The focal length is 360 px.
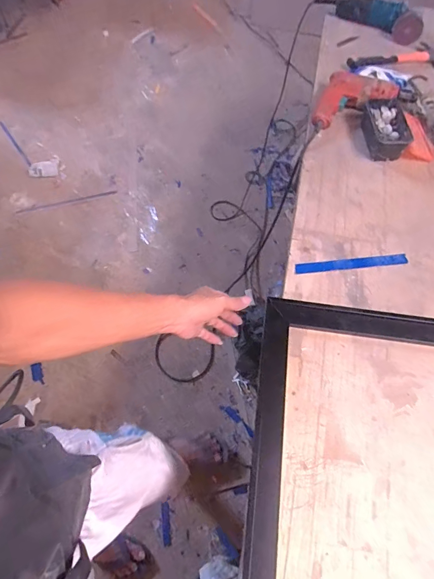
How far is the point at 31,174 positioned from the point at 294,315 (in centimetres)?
167.4

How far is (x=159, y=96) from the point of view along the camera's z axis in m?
1.992

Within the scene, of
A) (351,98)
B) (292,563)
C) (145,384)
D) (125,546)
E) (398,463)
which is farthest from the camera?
(145,384)

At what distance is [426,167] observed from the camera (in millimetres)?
800

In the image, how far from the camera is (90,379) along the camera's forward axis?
1389 mm

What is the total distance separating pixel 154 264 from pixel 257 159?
0.728 metres

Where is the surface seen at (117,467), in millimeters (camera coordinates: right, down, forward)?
(-155, 277, 565)

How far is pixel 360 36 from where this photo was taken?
39.64 inches

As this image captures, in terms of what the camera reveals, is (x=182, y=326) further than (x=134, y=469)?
No

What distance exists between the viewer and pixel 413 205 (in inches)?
30.11

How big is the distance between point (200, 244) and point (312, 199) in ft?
2.937

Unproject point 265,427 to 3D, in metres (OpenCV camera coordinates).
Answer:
(0.168, 0.481, 1.269)

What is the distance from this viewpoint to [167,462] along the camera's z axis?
722mm

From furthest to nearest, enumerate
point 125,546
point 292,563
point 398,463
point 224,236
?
point 224,236
point 125,546
point 398,463
point 292,563

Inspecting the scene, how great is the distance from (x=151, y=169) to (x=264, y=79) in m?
0.821

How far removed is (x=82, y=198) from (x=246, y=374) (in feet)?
3.678

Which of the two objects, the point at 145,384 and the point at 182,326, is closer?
the point at 182,326

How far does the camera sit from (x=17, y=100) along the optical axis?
193.1 cm

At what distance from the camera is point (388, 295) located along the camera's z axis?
0.675 m

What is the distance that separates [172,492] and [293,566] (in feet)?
2.706

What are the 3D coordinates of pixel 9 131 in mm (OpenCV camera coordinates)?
(-1052, -802, 1846)

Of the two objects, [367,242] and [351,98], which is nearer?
[367,242]

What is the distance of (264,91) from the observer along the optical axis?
1.943 meters
